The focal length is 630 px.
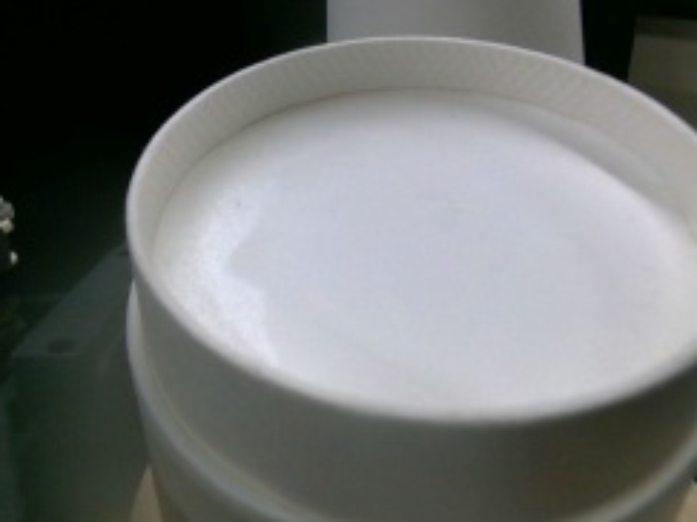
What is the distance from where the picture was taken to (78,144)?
115.2 centimetres

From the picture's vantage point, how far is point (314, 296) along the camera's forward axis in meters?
0.069

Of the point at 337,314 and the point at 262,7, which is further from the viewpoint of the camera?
the point at 262,7

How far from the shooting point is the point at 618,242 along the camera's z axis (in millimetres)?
73

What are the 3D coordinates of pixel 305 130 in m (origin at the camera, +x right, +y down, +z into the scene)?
(-0.006, -0.019, 0.088)

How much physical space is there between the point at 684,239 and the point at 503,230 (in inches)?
0.82

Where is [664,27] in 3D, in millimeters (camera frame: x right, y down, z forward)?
(766, -568, 1486)

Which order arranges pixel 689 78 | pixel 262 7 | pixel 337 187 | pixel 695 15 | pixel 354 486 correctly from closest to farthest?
pixel 354 486, pixel 337 187, pixel 695 15, pixel 262 7, pixel 689 78

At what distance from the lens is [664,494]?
0.062 meters

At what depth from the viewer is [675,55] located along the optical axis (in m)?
1.483

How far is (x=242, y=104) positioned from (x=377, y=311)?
0.037m

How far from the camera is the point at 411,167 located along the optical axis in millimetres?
83

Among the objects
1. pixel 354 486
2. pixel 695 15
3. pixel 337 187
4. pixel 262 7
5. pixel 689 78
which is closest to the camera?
pixel 354 486

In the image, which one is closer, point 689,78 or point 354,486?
point 354,486

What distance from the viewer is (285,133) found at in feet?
0.287

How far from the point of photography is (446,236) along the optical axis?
7.5 cm

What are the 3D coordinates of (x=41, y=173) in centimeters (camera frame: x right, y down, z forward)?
(-56.8, -16.3, 113.8)

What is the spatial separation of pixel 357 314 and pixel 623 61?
1377 millimetres

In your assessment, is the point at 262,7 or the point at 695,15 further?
the point at 262,7

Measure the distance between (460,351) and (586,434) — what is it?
15mm

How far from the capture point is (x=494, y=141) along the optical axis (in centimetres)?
8.6
